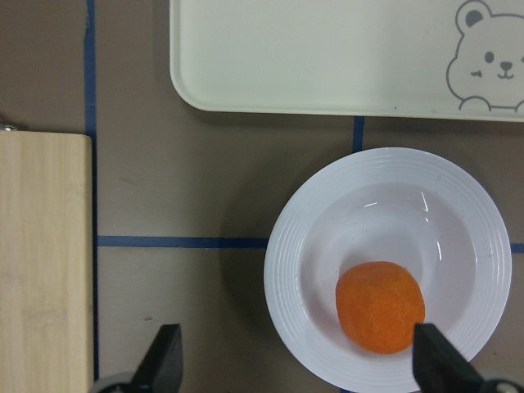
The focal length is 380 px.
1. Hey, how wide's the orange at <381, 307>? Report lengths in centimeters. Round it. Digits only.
7
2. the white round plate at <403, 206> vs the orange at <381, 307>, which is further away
white round plate
